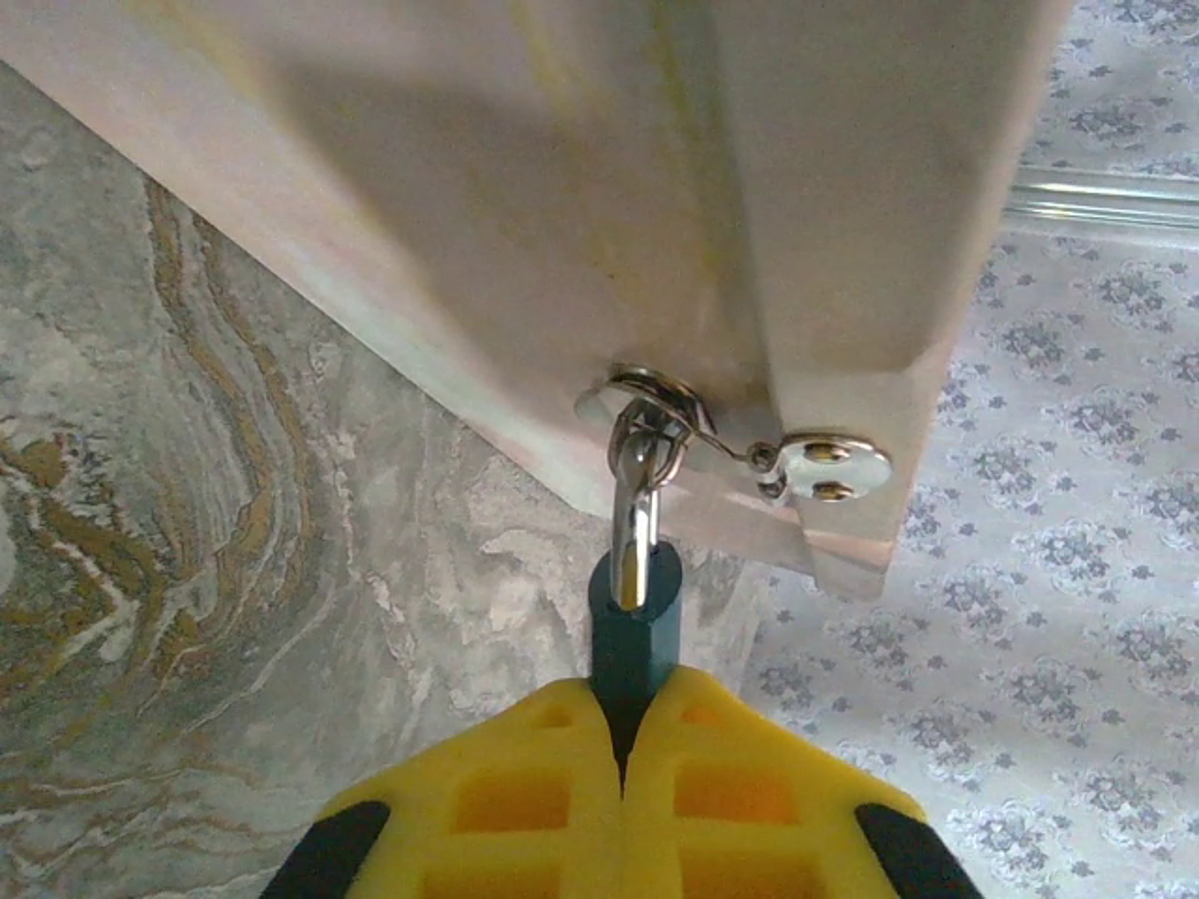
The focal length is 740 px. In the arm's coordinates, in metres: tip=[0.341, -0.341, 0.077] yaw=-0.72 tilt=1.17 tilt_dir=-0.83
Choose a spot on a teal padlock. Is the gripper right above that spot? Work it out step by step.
Teal padlock: pixel (634, 628)
Going straight down, the gripper lands at: (267, 601)
Error right in the image ≈ 0.000 m
Error up in the image ≈ 0.018 m, ignoring height (the point only appears below the landing spot because of the viewpoint)
Image right, in the arm's axes = (cos(yaw), sin(yaw)) = (cos(-0.72), sin(-0.72)) = (0.752, -0.659)
Image up, in the arm's axes = (-sin(yaw), cos(yaw)) = (0.659, 0.752)
Move = error right × image right + error up × image up = 0.000 × (0.752, -0.659) + 0.018 × (0.659, 0.752) = (0.012, 0.014) m
Target = tip + move = (0.341, -0.341) + (0.012, 0.014) = (0.353, -0.327) m
Length of the move = √(0.012² + 0.014²) = 0.018 m
Lined up (within 0.02 m)? 0.018 < 0.02, so yes
